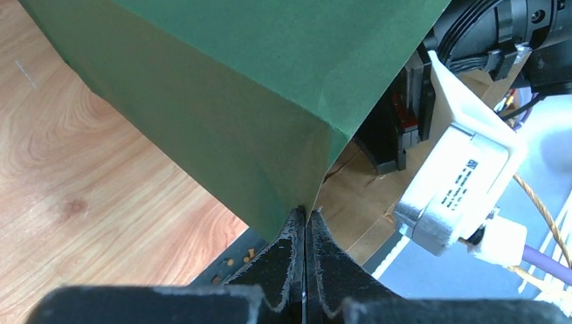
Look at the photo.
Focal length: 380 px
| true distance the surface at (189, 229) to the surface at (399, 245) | 10.2 inches |
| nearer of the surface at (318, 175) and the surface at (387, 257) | the surface at (318, 175) |
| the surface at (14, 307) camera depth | 11.4 inches |
